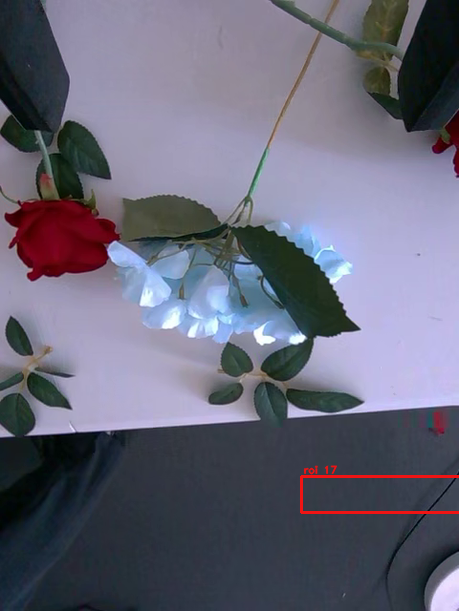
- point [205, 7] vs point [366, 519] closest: point [205, 7]
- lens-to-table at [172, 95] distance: 0.31 metres
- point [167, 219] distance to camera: 0.34 metres
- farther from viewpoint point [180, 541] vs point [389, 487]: point [180, 541]
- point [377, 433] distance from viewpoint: 1.19 metres
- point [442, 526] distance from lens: 1.26 metres
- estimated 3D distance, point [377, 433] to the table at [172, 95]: 1.18 metres
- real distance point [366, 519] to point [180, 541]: 0.71 metres
